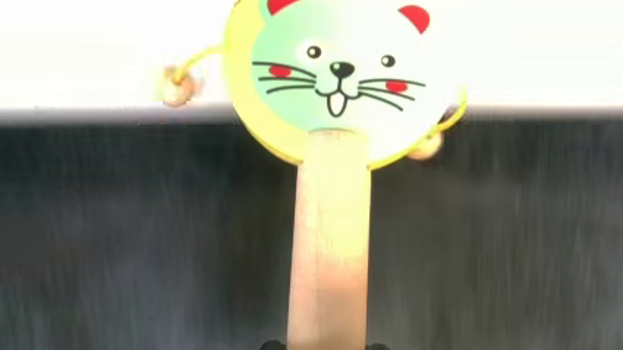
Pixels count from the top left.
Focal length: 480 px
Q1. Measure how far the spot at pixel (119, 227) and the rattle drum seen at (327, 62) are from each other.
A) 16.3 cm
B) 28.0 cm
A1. A) 16.3 cm

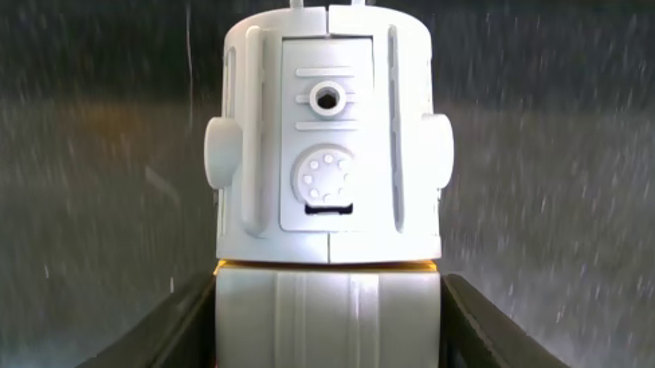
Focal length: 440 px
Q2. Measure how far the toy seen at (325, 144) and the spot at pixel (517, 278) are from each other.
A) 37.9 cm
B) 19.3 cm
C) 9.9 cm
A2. B) 19.3 cm

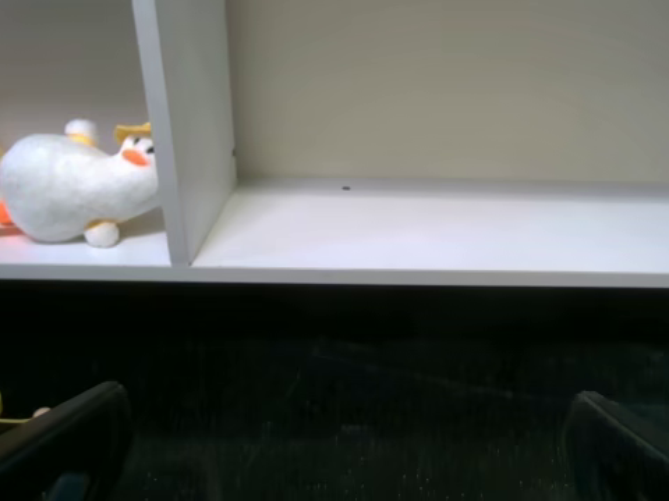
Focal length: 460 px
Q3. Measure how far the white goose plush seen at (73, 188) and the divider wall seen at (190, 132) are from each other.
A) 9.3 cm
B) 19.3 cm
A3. A) 9.3 cm

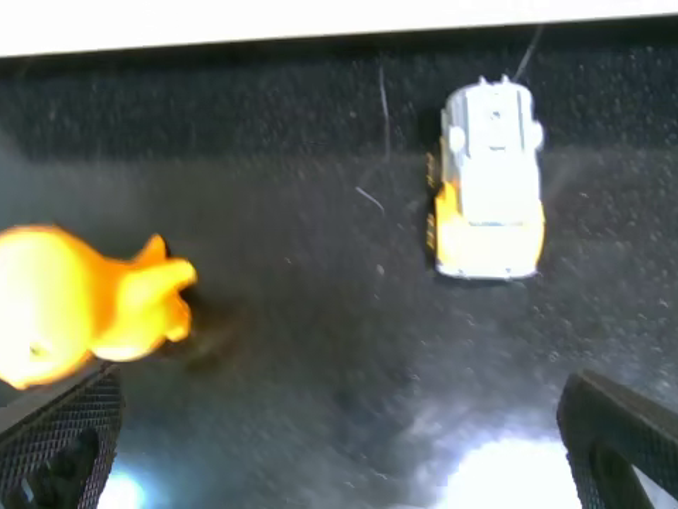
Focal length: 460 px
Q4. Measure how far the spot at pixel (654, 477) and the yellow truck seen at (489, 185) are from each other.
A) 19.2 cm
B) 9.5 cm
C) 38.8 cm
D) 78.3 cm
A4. A) 19.2 cm

